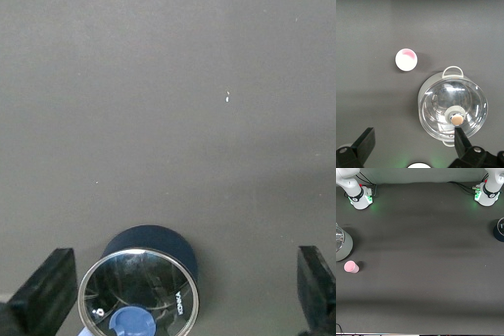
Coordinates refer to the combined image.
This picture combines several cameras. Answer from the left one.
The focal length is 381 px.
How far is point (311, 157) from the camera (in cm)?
58.2
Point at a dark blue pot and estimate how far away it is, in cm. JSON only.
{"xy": [152, 239], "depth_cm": 56.9}
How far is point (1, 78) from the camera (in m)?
0.555
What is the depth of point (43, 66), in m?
0.553
